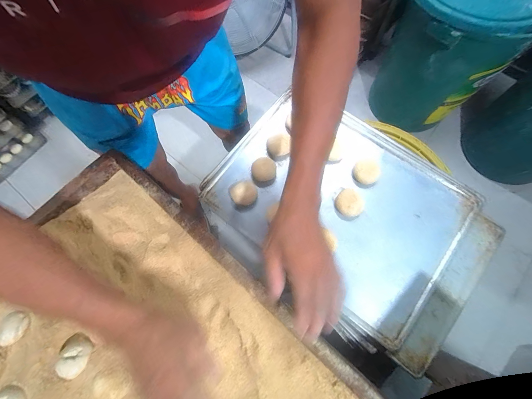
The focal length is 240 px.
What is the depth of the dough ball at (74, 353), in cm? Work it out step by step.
Endpoints: (83, 333), (63, 379)
Real size ≈ 7.5 cm
Size in pixels = √((83 − 63)² + (379 − 333)²) = 50 px
Distance = focal length × real size / size in pixels = 240 × 7.5 / 50 = 36.0 cm
